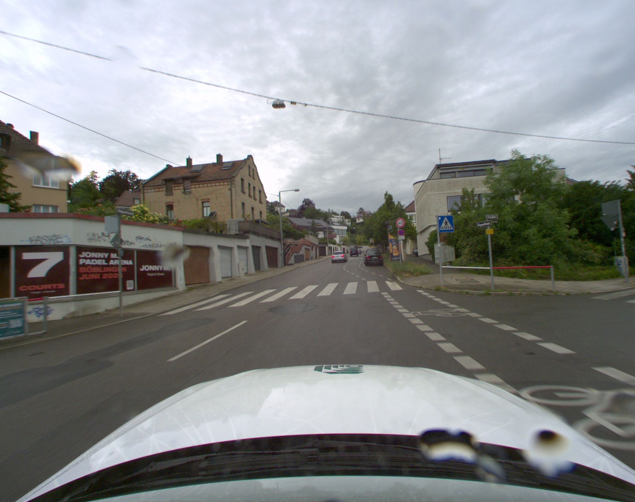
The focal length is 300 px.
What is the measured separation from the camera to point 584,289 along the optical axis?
1086 cm

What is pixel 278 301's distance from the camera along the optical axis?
10.9 meters

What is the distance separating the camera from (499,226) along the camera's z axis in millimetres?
15739

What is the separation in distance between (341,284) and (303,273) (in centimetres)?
924

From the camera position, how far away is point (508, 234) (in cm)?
1758

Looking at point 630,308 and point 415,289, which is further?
point 415,289

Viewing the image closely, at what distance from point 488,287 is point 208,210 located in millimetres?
32061

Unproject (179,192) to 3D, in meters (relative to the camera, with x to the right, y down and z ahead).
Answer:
(-16.33, -6.79, 36.74)

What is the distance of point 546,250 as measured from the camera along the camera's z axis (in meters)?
14.4

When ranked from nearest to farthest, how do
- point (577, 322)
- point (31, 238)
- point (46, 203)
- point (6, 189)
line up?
point (577, 322)
point (31, 238)
point (6, 189)
point (46, 203)

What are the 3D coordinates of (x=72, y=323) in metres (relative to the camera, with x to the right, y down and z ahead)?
(-7.43, 2.18, 9.60)

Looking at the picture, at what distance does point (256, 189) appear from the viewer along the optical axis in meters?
42.2

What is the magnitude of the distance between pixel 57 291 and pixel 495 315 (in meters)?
13.5

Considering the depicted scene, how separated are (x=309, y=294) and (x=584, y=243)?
18699mm

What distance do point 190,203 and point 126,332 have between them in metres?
31.3

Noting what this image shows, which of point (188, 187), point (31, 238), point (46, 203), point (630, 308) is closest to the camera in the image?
point (630, 308)

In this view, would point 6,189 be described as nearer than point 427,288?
No

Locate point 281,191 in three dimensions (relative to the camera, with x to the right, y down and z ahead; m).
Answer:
(-4.14, -6.79, 35.01)

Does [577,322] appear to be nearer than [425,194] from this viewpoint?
Yes

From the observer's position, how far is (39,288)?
34.3ft

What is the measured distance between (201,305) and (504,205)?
15670 millimetres

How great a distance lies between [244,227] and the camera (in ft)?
87.1

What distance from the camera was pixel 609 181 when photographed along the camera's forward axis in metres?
18.1
